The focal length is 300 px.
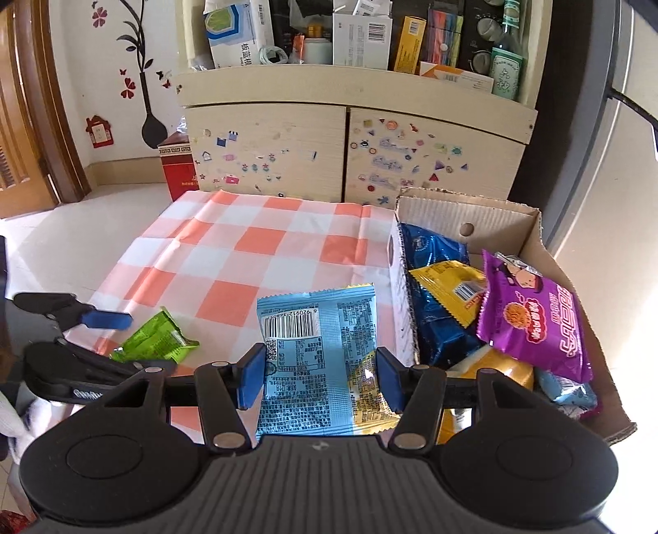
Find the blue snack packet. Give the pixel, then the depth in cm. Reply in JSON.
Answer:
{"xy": [318, 353], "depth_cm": 13.9}

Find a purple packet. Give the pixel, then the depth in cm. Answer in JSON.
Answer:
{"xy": [539, 324], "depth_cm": 17.4}

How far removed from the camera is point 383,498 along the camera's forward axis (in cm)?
4.1

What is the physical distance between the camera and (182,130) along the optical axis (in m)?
0.68

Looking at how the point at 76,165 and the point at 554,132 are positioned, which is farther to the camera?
the point at 76,165

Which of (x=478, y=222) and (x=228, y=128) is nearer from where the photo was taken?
(x=478, y=222)

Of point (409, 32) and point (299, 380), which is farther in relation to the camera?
point (409, 32)

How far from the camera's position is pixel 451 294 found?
8.77 inches

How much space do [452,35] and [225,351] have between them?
0.52 meters

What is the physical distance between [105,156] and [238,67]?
3.625ft

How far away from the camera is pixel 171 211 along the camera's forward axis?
0.45m

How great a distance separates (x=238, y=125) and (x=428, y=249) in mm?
335

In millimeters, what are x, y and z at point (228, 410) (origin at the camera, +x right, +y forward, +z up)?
(-23, 68, -32)

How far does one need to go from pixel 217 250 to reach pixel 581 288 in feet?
1.84

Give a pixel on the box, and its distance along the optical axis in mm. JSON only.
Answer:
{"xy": [530, 229], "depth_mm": 322}

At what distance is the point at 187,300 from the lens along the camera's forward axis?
0.32m

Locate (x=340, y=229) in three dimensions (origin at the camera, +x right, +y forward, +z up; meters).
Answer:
(0.027, 0.413, 0.069)

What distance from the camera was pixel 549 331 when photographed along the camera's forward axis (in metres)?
0.17

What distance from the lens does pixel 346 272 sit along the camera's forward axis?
1.144ft

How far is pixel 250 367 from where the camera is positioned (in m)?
0.11
